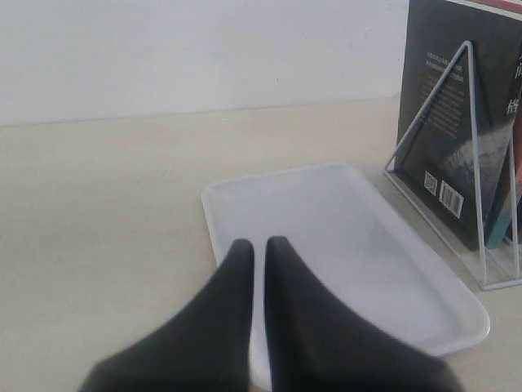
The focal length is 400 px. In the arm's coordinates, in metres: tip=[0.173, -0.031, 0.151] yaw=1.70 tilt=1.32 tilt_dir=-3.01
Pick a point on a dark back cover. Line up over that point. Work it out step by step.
Dark back cover: at (444, 138)
Where the gripper would land: below the picture
Error right in the picture: about 0.172 m
Error up in the picture: about 0.251 m
Picture right, in the arm's axes = (cos(yaw), sin(yaw)) = (cos(1.70), sin(1.70)) = (-0.129, 0.992)
Picture up, in the arm's axes = (-sin(yaw), cos(yaw)) = (-0.992, -0.129)
Move = error right * picture right + error up * picture up = 0.172 * (-0.129, 0.992) + 0.251 * (-0.992, -0.129) = (-0.271, 0.138) m
New position = tip + move = (0.173, -0.031) + (-0.271, 0.138) = (-0.098, 0.107) m
Distance to move = sqrt((-0.271)^2 + 0.138^2) = 0.304 m
Lined up before the move (within 0.02 m)? 0.304 >= 0.02, so no
